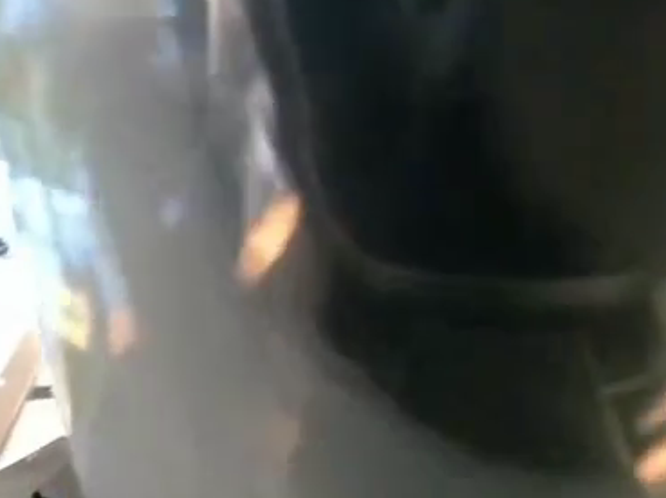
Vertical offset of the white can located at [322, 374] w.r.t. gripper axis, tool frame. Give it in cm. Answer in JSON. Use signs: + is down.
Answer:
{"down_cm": -3.2}
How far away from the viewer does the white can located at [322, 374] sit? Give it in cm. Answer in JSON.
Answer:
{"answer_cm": 4.9}
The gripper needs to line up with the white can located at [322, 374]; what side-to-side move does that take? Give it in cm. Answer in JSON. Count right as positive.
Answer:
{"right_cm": -0.8}
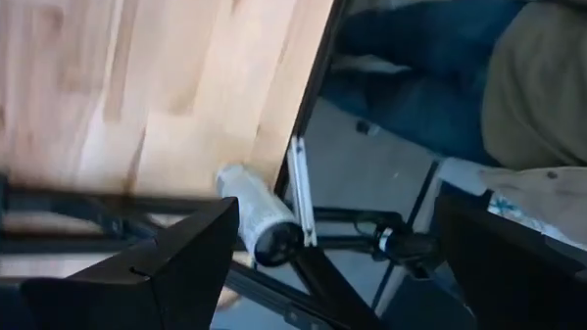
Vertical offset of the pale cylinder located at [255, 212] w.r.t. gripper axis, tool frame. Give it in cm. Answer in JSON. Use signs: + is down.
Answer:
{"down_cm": 11.0}
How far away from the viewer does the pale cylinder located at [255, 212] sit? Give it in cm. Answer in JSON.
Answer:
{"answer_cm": 32.4}
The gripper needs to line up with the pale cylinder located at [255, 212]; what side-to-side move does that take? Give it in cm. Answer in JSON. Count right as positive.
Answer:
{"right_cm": -6.7}
